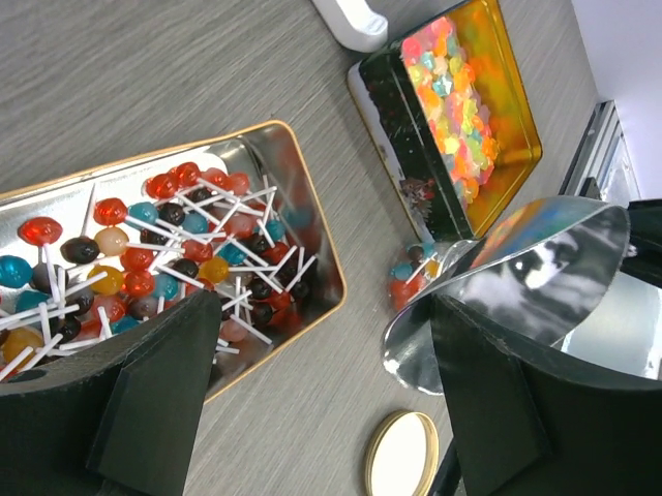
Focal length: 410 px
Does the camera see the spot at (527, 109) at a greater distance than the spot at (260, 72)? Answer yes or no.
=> yes
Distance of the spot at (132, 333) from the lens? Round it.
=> 10 centimeters
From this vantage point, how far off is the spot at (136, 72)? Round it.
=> 22 centimeters
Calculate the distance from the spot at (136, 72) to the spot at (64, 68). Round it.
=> 3 centimeters
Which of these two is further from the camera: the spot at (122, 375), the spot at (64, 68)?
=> the spot at (64, 68)
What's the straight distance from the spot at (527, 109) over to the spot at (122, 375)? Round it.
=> 44 centimeters
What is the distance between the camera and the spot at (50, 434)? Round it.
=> 6 centimeters
